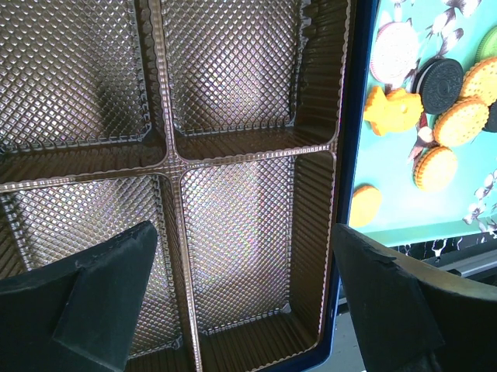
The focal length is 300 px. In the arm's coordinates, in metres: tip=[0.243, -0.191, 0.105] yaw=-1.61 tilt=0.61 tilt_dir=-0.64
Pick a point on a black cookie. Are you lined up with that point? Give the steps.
Black cookie: at (439, 80)
Where the gripper would land if lowered vertically: (208, 180)
Gap right in the image ≈ 0.199 m
Gap up in the image ≈ 0.068 m
Image right, in the arm's axes = (cos(yaw), sin(yaw)) = (cos(-1.61), sin(-1.61)) = (-0.039, -0.999)
Image up, in the arm's axes = (-sin(yaw), cos(yaw)) = (0.999, -0.039)
Move = gap right * image right + gap up * image up = 0.199 * (-0.039, -0.999) + 0.068 * (0.999, -0.039) = (0.060, -0.201) m
Goal = tip + move = (0.243, -0.191) + (0.060, -0.201) = (0.303, -0.392) m
Distance to move = sqrt(0.060^2 + (-0.201)^2) = 0.210 m
Lined up (within 0.02 m)? 0.210 >= 0.02, so no
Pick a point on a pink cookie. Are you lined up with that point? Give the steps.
Pink cookie: at (394, 56)
Where the gripper would land if lowered vertically: (208, 180)
Gap right in the image ≈ 0.153 m
Gap up in the image ≈ 0.086 m
Image right, in the arm's axes = (cos(yaw), sin(yaw)) = (cos(-1.61), sin(-1.61)) = (-0.039, -0.999)
Image up, in the arm's axes = (-sin(yaw), cos(yaw)) = (0.999, -0.039)
Move = gap right * image right + gap up * image up = 0.153 * (-0.039, -0.999) + 0.086 * (0.999, -0.039) = (0.080, -0.156) m
Goal = tip + move = (0.243, -0.191) + (0.080, -0.156) = (0.323, -0.347) m
Distance to move = sqrt(0.080^2 + (-0.156)^2) = 0.175 m
Lined up (within 0.02 m)? 0.175 >= 0.02, so no
